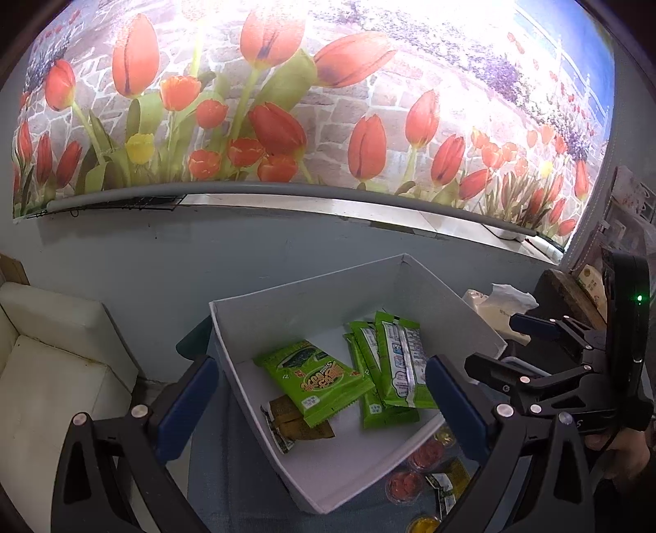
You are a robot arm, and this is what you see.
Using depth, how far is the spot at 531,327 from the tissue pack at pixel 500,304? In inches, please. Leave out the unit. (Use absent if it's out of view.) 7.3
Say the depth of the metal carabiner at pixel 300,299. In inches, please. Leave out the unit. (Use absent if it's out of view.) absent
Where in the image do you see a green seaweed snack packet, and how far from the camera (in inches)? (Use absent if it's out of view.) 316,377, 10.1 inches
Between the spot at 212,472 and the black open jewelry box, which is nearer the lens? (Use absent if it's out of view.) absent
